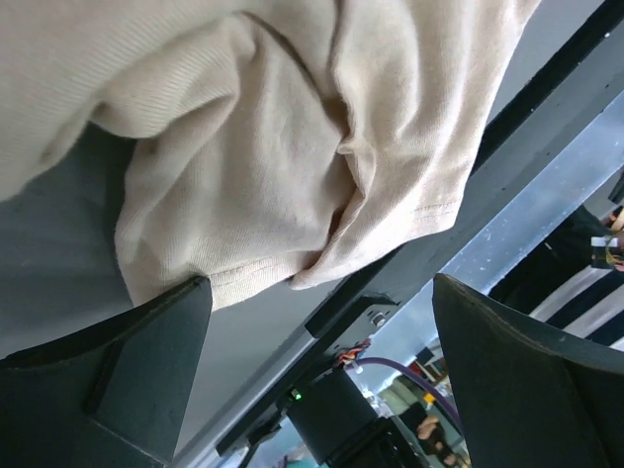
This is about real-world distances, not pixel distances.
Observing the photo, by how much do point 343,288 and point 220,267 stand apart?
16.4 centimetres

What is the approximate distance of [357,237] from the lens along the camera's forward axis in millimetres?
157

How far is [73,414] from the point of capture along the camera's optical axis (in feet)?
0.23

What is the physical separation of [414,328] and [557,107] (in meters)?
0.34

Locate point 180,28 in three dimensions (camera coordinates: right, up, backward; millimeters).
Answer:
(-24, 38, -71)

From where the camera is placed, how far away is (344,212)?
5.88 inches

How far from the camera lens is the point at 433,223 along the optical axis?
216 mm

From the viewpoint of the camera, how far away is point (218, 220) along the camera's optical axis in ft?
0.39

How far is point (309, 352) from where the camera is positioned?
0.31m

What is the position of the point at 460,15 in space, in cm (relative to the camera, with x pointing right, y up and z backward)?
(4.5, 6.6, -11.5)

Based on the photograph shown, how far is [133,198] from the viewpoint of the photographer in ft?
0.32

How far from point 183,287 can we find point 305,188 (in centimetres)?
5.2

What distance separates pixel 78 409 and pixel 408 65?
0.12 meters

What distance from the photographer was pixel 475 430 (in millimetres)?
106

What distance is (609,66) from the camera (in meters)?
0.27

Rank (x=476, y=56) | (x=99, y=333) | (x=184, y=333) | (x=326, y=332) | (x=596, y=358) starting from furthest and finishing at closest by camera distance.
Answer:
(x=326, y=332)
(x=476, y=56)
(x=184, y=333)
(x=99, y=333)
(x=596, y=358)

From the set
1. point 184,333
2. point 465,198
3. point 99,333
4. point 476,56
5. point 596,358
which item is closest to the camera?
point 596,358

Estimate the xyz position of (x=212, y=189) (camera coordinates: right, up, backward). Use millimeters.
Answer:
(-28, 12, -108)

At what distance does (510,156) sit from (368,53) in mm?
215

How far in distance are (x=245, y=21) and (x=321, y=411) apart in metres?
0.29

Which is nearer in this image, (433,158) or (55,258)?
(55,258)

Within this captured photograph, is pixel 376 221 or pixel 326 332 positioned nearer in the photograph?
pixel 376 221

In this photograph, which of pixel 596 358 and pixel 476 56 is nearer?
pixel 596 358
